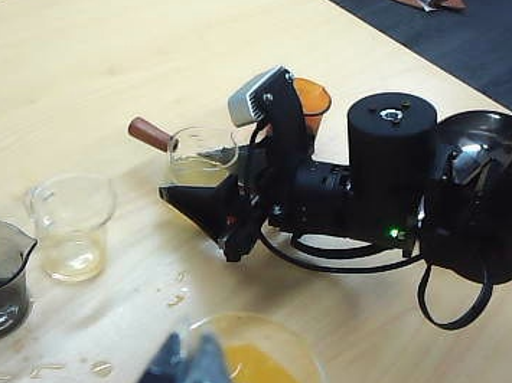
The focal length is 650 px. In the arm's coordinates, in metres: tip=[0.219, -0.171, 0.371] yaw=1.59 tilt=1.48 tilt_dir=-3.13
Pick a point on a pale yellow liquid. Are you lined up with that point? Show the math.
Pale yellow liquid: at (72, 255)
Spot straight below the gripper: below the image
Gap right in the image ≈ -0.108 m
Gap up in the image ≈ 0.300 m
Image right, in the arm's axes = (cos(yaw), sin(yaw)) = (cos(1.59), sin(1.59)) = (-0.019, 1.000)
Image up, in the arm's axes = (-sin(yaw), cos(yaw)) = (-1.000, -0.019)
Move = gap right × image right + gap up × image up = -0.108 × (-0.019, 1.000) + 0.300 × (-1.000, -0.019) = (-0.298, -0.114) m
Goal = tip + move = (0.219, -0.171) + (-0.298, -0.114) = (-0.079, -0.285) m
Length of the move = √((-0.298)² + (-0.114)²) = 0.319 m
Lined up (within 0.02 m)? 0.319 ≥ 0.02, so no
